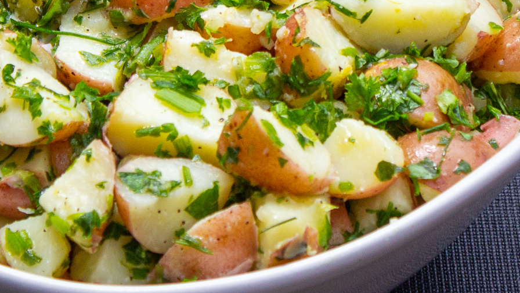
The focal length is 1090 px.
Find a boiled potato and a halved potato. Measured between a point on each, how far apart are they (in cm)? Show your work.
Boiled potato: pixel (402, 14), depth ≈ 36.7 cm
Halved potato: pixel (166, 122), depth ≈ 34.6 cm
Offset across the image ≈ 8.6 cm
Depth offset = 36.7 - 34.6 = 2.1 cm
Straight-line distance = sqrt(offset across the image^2 + depth offset^2) = sqrt(8.6^2 + 2.1^2) = 8.9 cm
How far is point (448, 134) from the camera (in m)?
0.35
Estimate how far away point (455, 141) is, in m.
0.35
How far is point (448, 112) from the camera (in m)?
0.36
